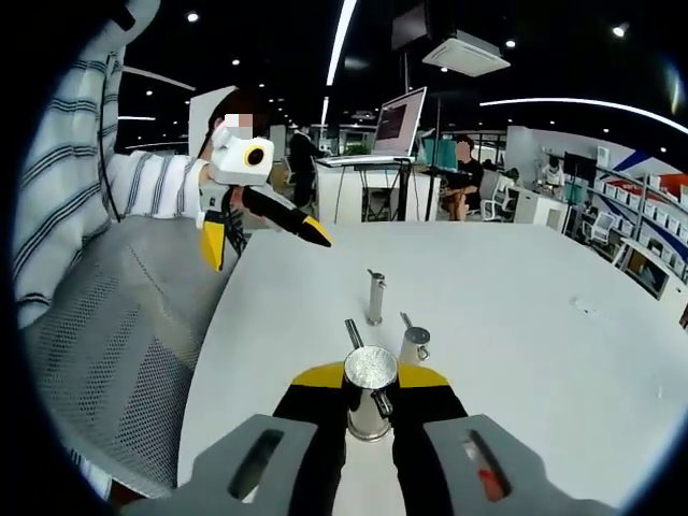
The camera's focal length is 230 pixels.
Kindly provide the distance between the spot at (450, 288) and the spot at (486, 339). I need it in cm.
11.1 cm
If I'm looking through this camera, how far away is the spot at (184, 288) in cm?
26.1 cm
Quick one: depth of the spot at (450, 288) in cm?
32.7 cm
Need to know the nearer one: the spot at (339, 328) or the spot at (459, 89).
the spot at (339, 328)
What distance separates the spot at (367, 387) from the camera in cm?
7.5 cm
how far away is the spot at (386, 290) from the camera in this shot
I need it in cm.
32.0 cm
what is distance of the spot at (486, 339) to the camera
I need it in cm.
23.0 cm
Measure the straight-line distance from the spot at (367, 387) to the spot at (339, 328). I need it in cm.
17.9 cm
